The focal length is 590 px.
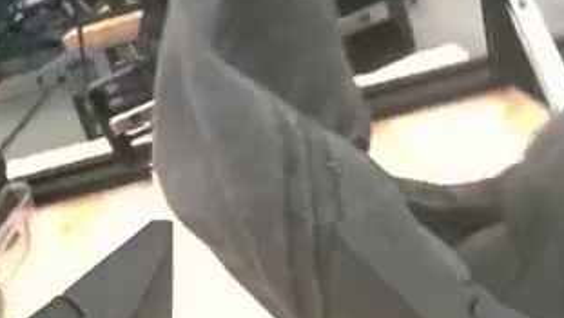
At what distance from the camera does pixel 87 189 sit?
71.2 cm

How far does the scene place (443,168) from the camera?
0.58m

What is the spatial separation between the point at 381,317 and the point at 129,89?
29.0 cm

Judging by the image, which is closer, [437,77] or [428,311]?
[428,311]

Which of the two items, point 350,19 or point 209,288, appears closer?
point 350,19

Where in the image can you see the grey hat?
(287, 160)

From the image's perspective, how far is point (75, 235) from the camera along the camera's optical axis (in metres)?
0.62

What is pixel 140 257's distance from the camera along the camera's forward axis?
86 millimetres

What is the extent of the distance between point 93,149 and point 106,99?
0.51 metres

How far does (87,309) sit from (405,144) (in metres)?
0.59

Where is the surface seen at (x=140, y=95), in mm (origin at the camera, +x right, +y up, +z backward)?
(-86, 38, -347)

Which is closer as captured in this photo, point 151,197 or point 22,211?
point 22,211

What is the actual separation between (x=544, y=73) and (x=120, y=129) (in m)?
0.46

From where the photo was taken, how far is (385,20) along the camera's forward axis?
33.5 centimetres

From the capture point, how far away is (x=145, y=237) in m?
0.10

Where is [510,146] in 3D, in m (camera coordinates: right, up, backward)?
(0.211, 0.012, -0.582)

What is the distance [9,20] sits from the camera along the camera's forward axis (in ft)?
14.79

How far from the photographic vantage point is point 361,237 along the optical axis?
10.0 centimetres
